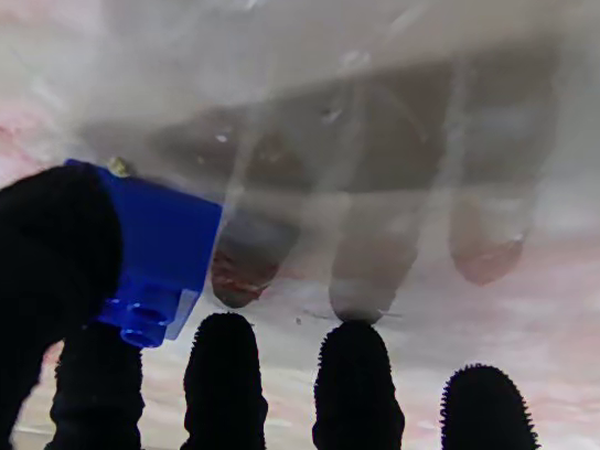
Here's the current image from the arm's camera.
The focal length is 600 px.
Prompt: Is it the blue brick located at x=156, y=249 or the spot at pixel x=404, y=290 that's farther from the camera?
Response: My answer is the spot at pixel x=404, y=290.

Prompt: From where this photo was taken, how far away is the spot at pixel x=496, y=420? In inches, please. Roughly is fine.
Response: 5 in from the camera.

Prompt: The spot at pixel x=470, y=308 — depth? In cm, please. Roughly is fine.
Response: Around 15 cm.

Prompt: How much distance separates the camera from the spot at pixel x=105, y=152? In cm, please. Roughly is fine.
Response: Roughly 11 cm.

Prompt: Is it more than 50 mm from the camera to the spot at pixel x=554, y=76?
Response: Yes

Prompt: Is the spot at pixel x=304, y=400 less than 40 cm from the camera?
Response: Yes

